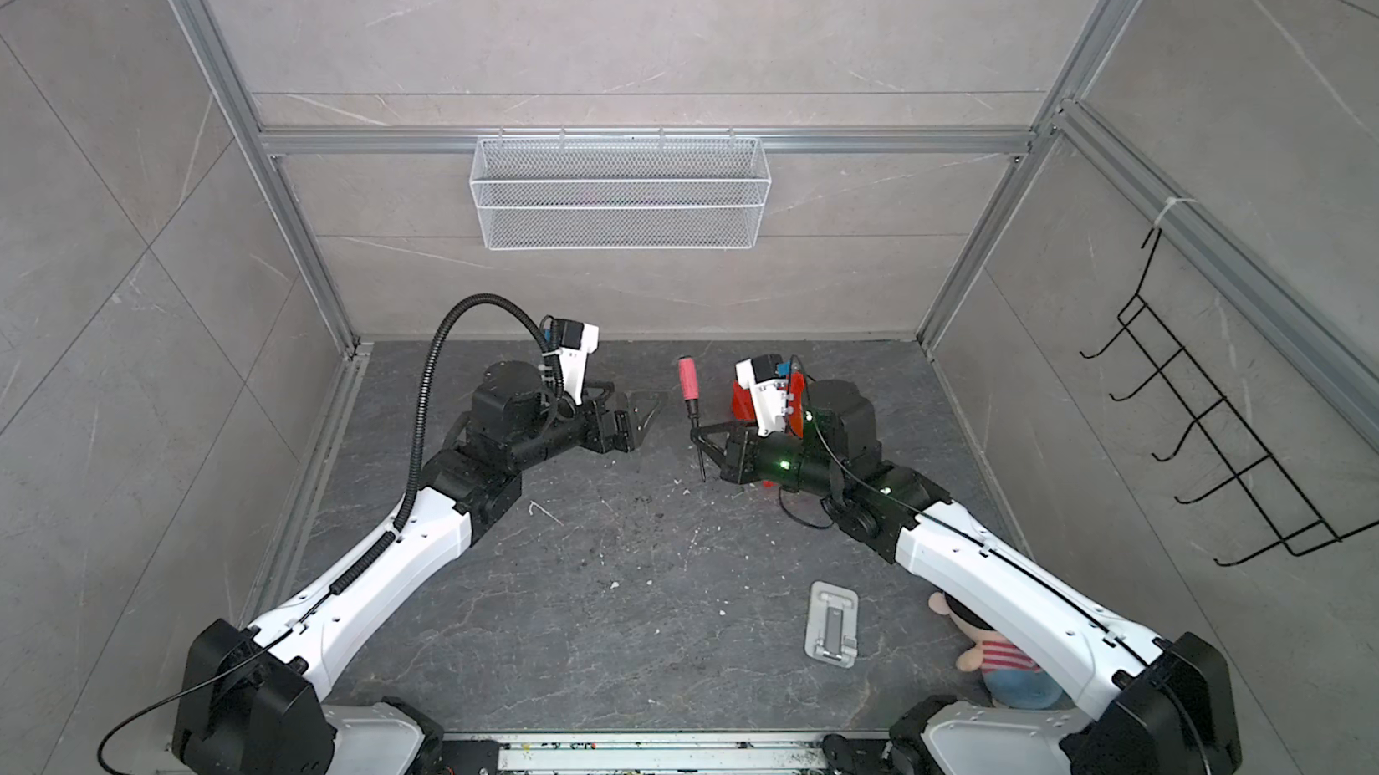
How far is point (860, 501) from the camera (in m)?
0.57
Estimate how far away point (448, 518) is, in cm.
53.1
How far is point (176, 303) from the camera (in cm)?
78.2
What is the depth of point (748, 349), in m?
1.23
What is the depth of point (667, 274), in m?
1.16
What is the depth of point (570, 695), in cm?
81.2
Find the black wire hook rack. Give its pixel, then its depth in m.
(1139, 325), 0.789 m
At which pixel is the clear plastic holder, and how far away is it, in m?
(831, 632), 0.848 m
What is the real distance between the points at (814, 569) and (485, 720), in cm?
51.8
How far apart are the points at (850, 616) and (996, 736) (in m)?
0.31
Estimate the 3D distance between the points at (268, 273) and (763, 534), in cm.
91.1
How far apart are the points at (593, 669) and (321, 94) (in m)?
0.92
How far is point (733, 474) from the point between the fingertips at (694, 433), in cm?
10.7
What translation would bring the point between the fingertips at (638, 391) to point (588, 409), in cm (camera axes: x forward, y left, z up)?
-8.9, 5.8, -1.9
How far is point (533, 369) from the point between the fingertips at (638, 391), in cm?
18.4
